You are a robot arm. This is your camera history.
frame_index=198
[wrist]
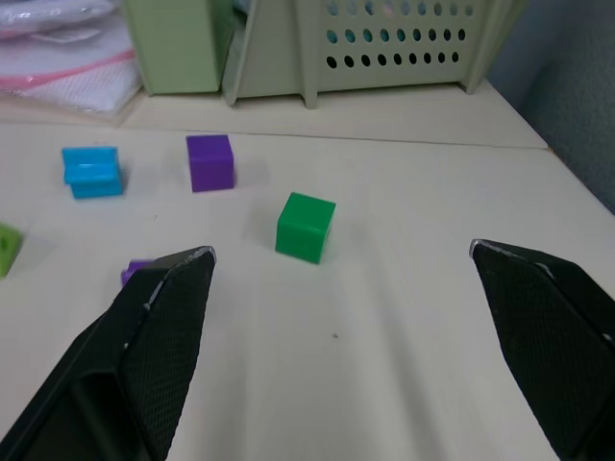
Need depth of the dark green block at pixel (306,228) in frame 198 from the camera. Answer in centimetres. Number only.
20.9
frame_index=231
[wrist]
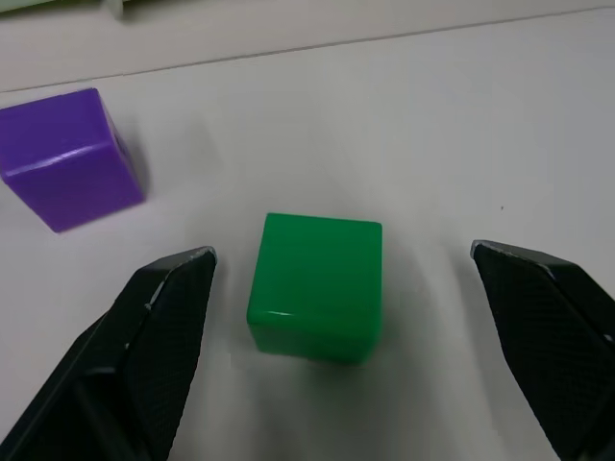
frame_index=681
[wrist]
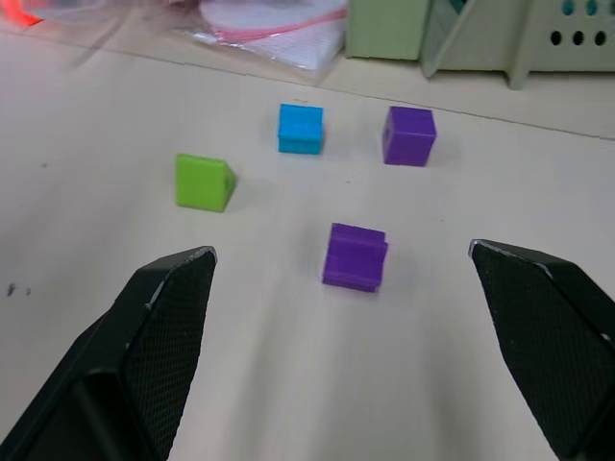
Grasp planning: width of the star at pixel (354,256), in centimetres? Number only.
2.8
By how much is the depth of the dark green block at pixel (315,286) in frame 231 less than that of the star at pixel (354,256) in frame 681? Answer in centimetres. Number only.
10.5
